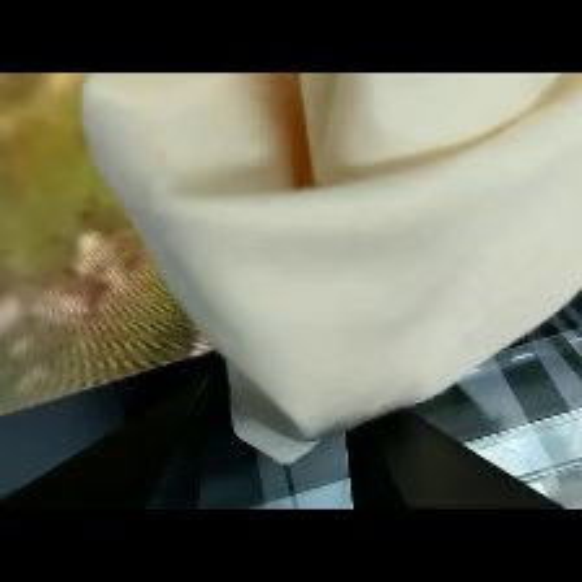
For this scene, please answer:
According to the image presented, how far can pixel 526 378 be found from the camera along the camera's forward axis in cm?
24.7

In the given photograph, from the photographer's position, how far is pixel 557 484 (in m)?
0.30

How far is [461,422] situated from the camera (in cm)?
25.8

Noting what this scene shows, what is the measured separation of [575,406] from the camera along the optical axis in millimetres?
265

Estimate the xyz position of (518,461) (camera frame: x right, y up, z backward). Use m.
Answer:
(0.112, -0.072, -0.282)

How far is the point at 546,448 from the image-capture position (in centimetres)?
28.0

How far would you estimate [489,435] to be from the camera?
0.27 metres

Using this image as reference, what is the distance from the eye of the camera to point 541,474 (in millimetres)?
292

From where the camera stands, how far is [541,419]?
0.876ft

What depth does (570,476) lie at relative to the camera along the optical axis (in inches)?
11.66
